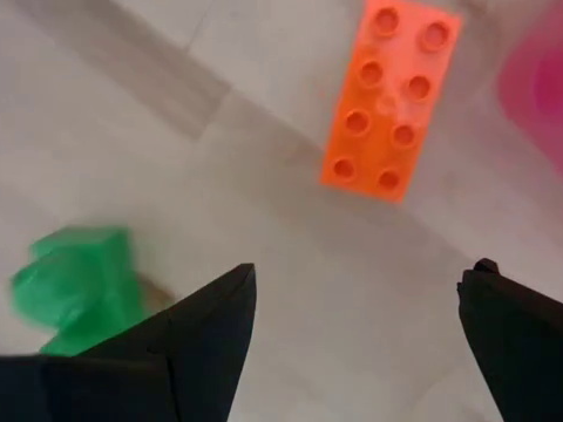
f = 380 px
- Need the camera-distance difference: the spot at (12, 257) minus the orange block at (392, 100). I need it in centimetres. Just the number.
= 6.5
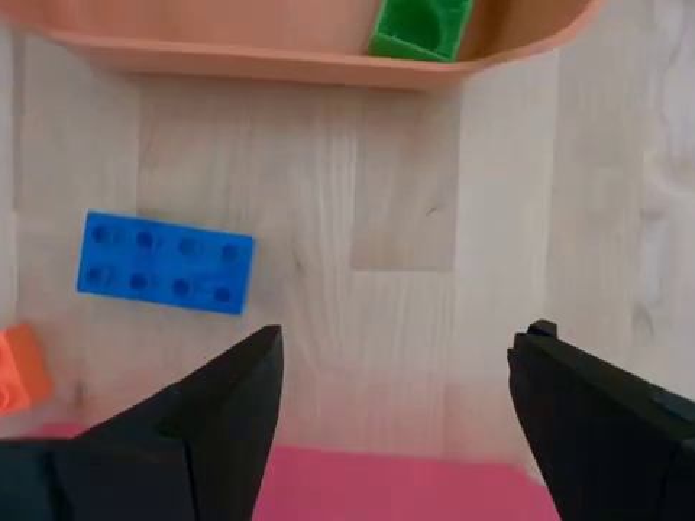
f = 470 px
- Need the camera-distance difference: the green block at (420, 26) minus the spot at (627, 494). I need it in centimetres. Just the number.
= 11.6
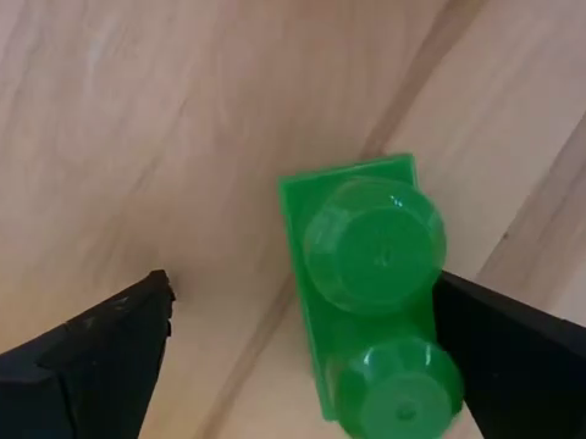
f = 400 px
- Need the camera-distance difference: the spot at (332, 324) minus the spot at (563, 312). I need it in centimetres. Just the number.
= -2.9
